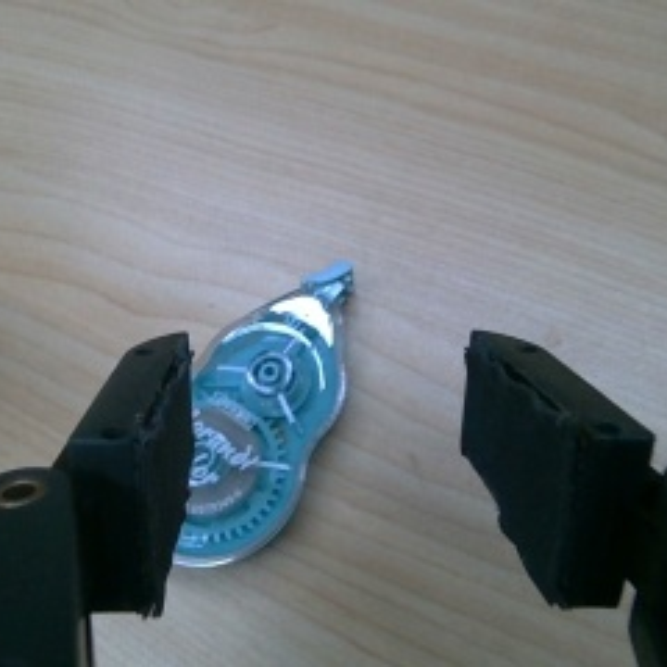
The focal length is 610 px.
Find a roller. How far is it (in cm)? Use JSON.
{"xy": [268, 418], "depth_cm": 16.4}
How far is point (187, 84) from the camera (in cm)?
22.7
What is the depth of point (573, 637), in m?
0.142
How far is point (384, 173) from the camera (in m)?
0.200
